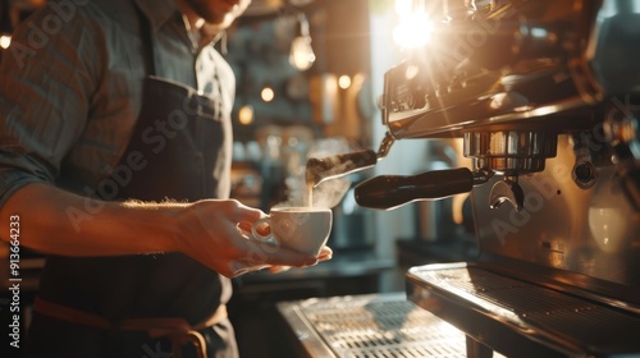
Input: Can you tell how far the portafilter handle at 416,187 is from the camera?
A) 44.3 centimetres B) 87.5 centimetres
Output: B
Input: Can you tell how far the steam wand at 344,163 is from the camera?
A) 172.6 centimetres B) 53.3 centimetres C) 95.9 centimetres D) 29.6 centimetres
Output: C
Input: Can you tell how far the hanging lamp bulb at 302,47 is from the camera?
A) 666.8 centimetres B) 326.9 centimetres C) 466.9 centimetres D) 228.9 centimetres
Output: D
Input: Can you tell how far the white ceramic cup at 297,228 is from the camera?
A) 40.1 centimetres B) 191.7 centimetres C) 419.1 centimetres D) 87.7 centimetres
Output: D
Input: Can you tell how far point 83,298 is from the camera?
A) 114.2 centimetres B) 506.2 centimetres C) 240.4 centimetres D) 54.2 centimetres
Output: A
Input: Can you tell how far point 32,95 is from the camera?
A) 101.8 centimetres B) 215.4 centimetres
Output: A
